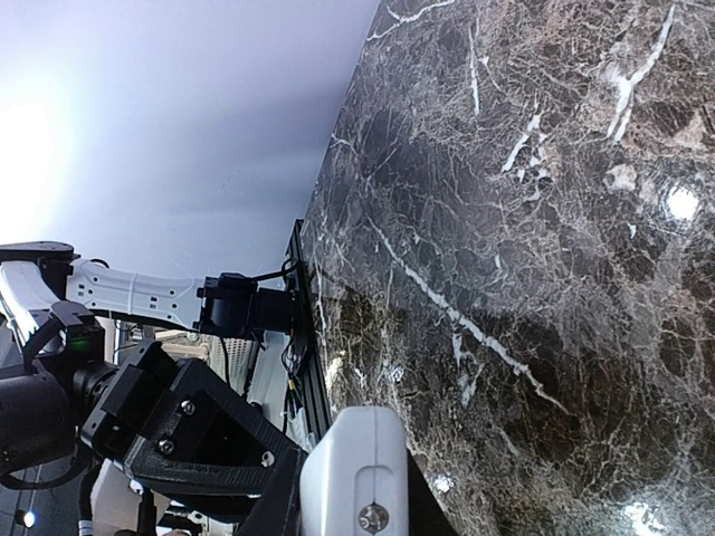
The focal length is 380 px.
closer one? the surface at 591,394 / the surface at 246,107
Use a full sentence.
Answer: Weighing the surface at 591,394 against the surface at 246,107 for camera distance, the nearer is the surface at 591,394.
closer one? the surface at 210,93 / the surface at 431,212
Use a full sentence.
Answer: Weighing the surface at 210,93 against the surface at 431,212 for camera distance, the nearer is the surface at 431,212.
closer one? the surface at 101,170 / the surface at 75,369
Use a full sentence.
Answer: Weighing the surface at 101,170 against the surface at 75,369 for camera distance, the nearer is the surface at 75,369.
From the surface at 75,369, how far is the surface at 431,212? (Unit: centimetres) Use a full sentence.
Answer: A straight line from the surface at 75,369 to the surface at 431,212 would be 28.3 cm long.
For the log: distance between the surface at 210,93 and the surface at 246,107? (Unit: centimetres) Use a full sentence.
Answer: Measured in 3D, the distance from the surface at 210,93 to the surface at 246,107 is 6.4 cm.
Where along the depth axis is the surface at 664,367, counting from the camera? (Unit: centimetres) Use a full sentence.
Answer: The distance from the camera to the surface at 664,367 is 9.7 cm.
